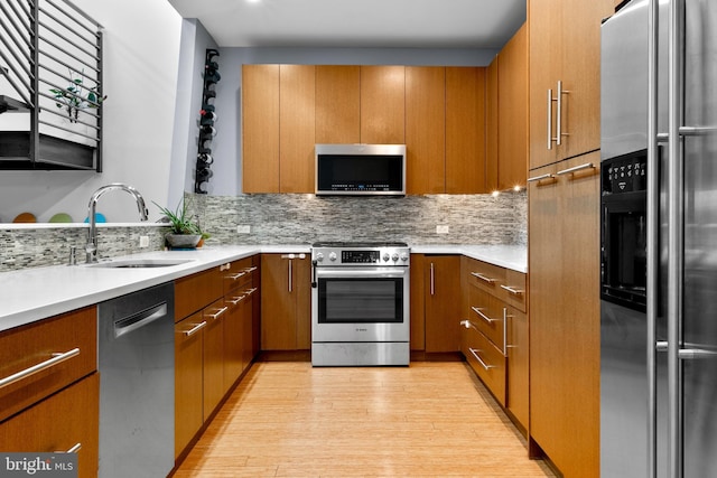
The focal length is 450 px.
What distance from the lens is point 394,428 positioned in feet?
7.93

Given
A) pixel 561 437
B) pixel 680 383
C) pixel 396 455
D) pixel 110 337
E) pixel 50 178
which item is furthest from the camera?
pixel 50 178

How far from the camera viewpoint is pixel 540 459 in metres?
2.12

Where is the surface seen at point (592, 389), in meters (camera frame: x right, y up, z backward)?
(0.80, -0.51, -1.52)

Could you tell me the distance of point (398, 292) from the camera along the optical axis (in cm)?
352

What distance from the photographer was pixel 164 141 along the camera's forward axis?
11.3ft

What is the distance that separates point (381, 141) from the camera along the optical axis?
12.5ft

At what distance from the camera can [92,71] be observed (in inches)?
130

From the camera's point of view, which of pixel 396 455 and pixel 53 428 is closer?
pixel 53 428

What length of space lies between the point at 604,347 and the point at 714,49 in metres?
0.86

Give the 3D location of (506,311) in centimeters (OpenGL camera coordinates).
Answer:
(80, -39, -240)

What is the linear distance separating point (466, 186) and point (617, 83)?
2.55 metres

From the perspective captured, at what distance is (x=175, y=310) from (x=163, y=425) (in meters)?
0.45

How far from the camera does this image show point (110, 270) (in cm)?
188

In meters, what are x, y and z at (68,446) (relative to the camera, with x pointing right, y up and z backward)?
(-0.75, -0.53, -1.15)

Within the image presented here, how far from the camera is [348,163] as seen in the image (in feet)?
12.2

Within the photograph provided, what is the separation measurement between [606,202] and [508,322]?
1199 millimetres

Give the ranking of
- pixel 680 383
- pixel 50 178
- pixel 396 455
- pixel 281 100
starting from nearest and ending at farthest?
pixel 680 383, pixel 396 455, pixel 50 178, pixel 281 100

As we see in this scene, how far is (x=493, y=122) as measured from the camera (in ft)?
11.9

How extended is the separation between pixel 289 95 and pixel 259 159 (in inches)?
23.5

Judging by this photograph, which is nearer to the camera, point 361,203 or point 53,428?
point 53,428

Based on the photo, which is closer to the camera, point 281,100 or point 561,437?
point 561,437

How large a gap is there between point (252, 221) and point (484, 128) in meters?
2.23
